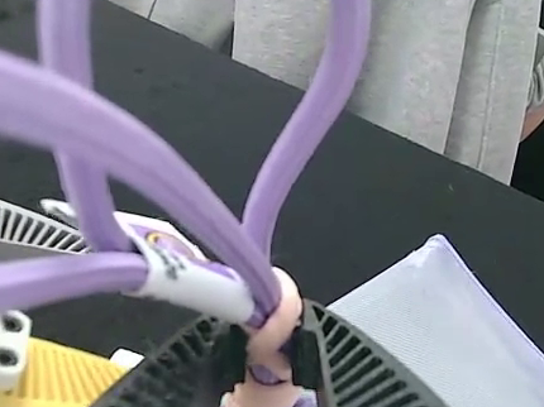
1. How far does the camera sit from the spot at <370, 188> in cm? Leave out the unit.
40.1
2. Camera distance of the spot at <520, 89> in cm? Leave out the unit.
70.5
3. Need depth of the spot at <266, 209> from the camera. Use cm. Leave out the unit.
11.3
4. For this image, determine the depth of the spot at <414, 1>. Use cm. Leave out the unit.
63.9
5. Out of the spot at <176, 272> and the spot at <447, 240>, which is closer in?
spot at <176, 272>
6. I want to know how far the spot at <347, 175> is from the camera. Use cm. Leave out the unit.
41.0
